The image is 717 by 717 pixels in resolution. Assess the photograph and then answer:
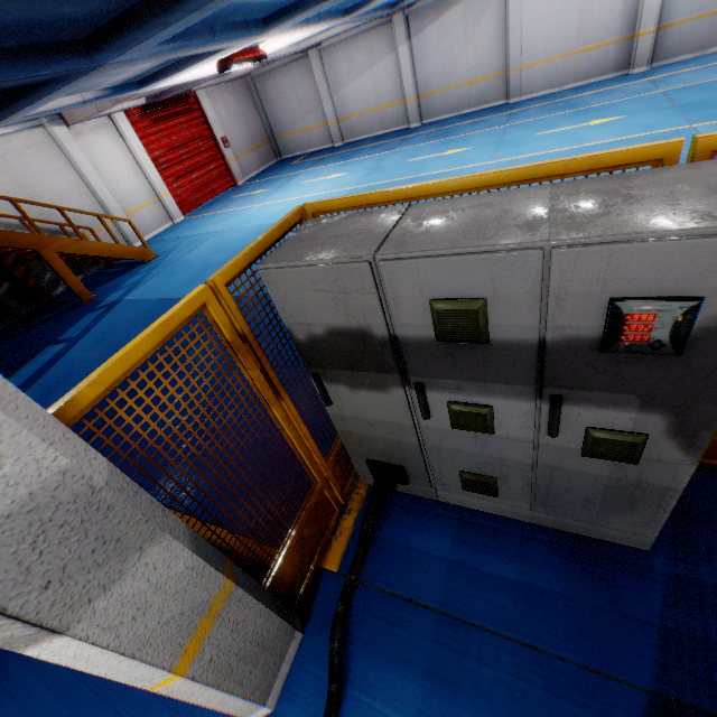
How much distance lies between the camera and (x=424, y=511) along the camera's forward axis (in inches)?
115

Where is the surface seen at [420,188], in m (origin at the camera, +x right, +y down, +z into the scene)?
(0.35, -0.96, 2.04)

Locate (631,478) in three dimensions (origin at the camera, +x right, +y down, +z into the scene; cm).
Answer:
(145, 64, 191)

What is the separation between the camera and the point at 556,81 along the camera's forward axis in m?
13.4

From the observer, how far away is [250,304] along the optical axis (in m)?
6.80

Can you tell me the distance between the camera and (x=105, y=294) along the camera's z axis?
9805 mm

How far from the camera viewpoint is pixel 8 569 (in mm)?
1065

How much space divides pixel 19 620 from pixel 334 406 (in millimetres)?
1735

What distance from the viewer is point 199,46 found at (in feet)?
20.4

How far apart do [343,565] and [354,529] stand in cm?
28

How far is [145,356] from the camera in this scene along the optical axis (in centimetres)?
153

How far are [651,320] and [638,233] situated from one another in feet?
1.09

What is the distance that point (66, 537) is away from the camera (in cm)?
119

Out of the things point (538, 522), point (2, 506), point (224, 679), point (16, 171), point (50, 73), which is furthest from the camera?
point (16, 171)

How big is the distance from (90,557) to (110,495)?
0.21m

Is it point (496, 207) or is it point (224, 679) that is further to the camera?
point (224, 679)

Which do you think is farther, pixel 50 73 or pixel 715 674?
pixel 50 73

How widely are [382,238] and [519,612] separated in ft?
7.97

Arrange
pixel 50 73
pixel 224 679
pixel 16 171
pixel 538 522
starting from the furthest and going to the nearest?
pixel 16 171, pixel 50 73, pixel 538 522, pixel 224 679

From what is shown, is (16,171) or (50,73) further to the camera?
(16,171)

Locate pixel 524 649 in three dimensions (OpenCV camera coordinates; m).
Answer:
(0.99, 1.73, 2.13)

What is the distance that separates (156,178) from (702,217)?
16.5 m

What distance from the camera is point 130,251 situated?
1069 cm
